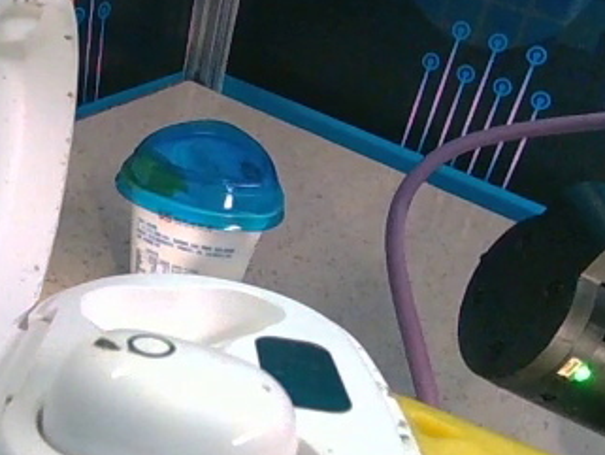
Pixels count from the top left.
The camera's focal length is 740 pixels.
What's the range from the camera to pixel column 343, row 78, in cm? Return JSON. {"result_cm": 81.1}
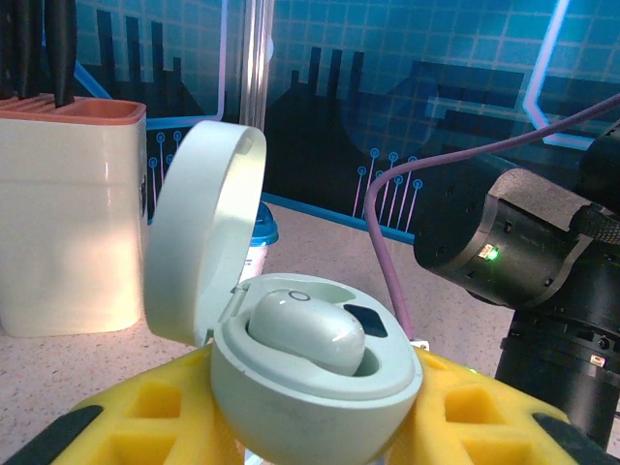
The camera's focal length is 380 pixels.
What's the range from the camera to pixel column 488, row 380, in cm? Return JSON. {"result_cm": 7.0}
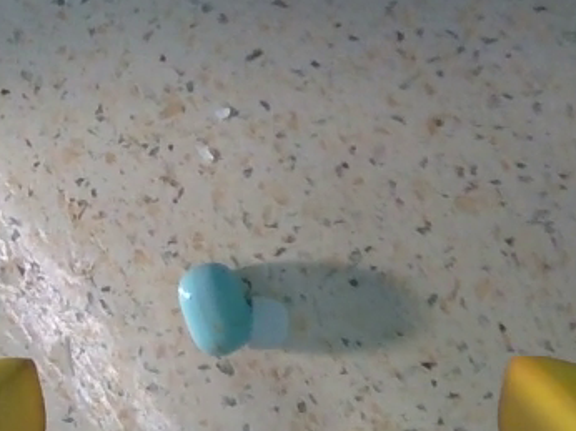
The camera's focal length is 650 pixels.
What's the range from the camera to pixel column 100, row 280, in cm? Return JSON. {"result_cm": 16.3}
